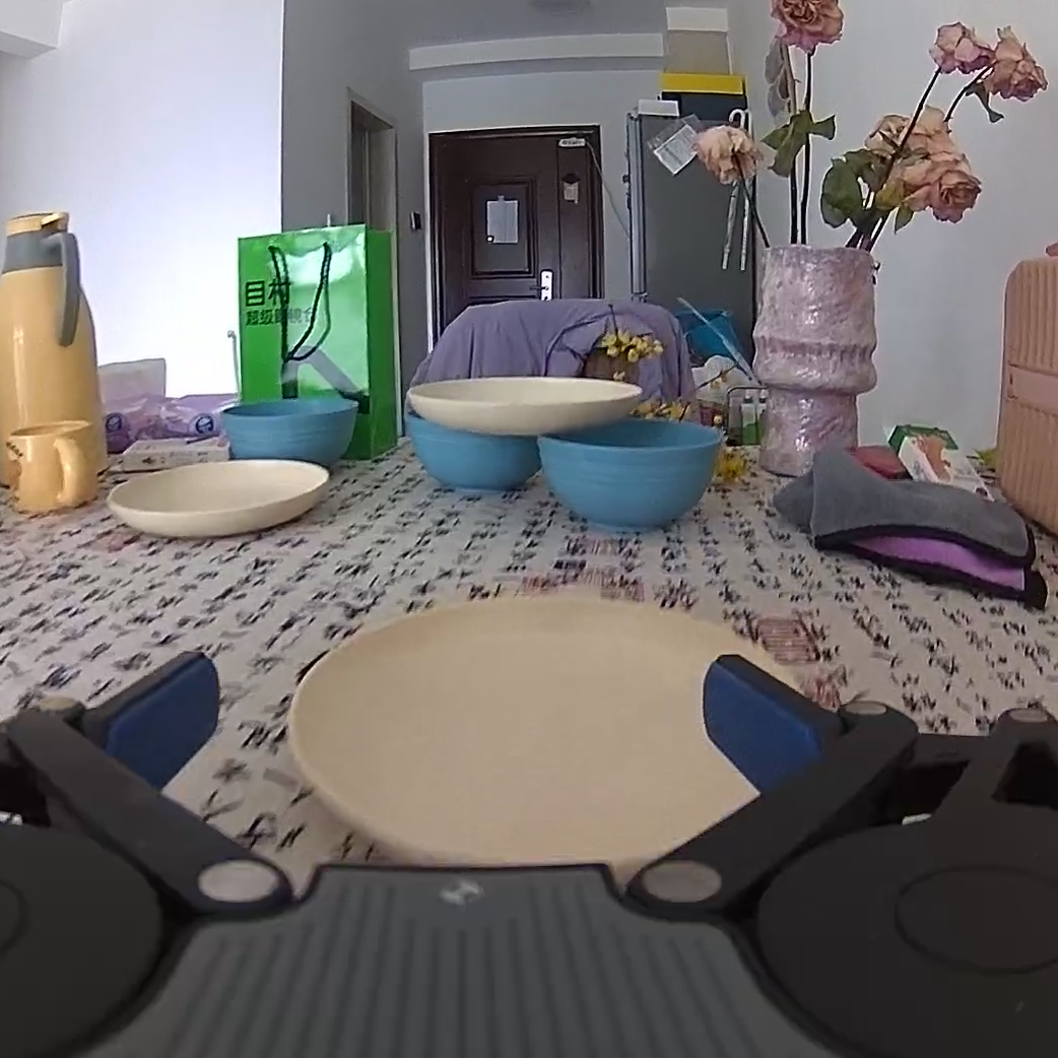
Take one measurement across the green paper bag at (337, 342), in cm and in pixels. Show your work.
True span: about 18.4 cm
Endpoints: (239, 344), (394, 341)
Span in the image = sqrt((394 - 239)^2 + (344 - 341)^2) = 155 px
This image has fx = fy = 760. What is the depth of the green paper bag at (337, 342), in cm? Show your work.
Distance = focal length * true span / span in the image = 760 * 18.4 / 155 = 90.2 cm
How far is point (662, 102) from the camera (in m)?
2.929
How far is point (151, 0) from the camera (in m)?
2.779
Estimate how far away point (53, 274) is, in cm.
71.5
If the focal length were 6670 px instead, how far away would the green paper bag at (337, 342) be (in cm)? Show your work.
Distance = focal length * true span / span in the image = 6670 * 18.4 / 155 = 791.8 cm
